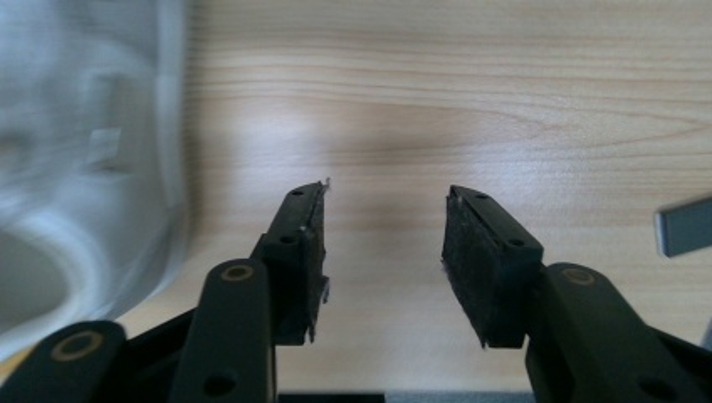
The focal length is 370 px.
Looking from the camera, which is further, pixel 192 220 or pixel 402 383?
pixel 402 383

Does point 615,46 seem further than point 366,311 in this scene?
No

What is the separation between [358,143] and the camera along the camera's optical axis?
13.6 cm

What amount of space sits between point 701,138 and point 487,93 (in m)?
0.081

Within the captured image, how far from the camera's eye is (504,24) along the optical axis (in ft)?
0.390

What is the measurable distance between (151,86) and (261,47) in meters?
0.041

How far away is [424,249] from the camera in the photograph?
155mm

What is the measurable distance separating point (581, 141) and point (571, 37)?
37 mm

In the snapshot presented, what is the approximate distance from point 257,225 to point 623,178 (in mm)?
145

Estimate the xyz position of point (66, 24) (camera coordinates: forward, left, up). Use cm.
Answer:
(12.0, 9.6, 5.9)

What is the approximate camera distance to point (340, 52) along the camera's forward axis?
0.123m

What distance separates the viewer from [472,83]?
126mm

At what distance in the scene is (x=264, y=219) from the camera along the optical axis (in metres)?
0.150

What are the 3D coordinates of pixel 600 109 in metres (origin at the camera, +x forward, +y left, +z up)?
(0.129, -0.087, 0.032)

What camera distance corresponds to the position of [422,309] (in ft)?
0.553

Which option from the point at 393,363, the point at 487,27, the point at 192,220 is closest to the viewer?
the point at 487,27

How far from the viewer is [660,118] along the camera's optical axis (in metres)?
0.129
